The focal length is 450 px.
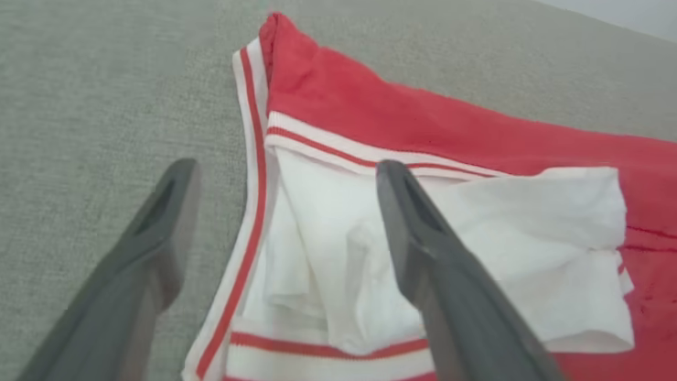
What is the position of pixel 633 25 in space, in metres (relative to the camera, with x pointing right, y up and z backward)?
(0.459, 0.259, -0.732)

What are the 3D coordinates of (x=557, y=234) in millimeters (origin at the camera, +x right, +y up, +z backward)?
(86, -17, -189)

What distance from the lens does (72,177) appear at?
156mm

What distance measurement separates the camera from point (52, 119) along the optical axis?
0.166 meters

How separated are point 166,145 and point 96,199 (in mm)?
37

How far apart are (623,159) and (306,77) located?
17.7cm

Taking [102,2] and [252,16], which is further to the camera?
[252,16]

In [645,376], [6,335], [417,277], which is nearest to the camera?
[417,277]

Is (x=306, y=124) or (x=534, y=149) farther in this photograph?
(x=534, y=149)

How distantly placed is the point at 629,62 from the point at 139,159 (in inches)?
16.29

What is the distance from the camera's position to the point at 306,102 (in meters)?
0.186

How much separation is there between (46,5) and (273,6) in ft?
0.420

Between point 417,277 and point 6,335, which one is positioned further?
point 6,335

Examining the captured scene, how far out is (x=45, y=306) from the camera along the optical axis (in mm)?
132

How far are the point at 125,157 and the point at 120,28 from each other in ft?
0.277

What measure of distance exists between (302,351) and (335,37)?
0.189 metres

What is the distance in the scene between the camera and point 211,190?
0.174 meters

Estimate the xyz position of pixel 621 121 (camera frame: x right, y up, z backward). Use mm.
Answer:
(188, 47, -318)

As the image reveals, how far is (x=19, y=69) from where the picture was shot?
0.174 m

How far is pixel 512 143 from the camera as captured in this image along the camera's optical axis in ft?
0.776

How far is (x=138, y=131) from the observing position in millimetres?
176

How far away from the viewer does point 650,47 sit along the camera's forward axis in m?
0.456

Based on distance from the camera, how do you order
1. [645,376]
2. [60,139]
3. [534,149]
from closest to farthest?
[60,139] → [645,376] → [534,149]
